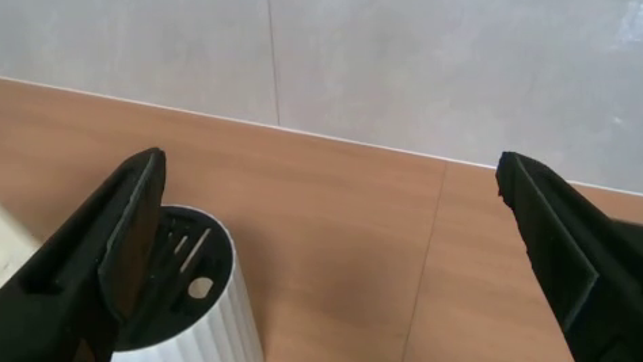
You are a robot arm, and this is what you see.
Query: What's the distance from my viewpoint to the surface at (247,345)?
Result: 0.400 metres
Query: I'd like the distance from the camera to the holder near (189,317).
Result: 0.321 metres
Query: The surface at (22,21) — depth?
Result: 0.885 metres
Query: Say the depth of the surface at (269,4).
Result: 0.672 metres
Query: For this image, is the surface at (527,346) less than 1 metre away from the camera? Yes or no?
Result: Yes
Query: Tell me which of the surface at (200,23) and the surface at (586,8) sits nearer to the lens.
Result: The surface at (586,8)
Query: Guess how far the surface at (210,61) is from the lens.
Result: 0.781 metres
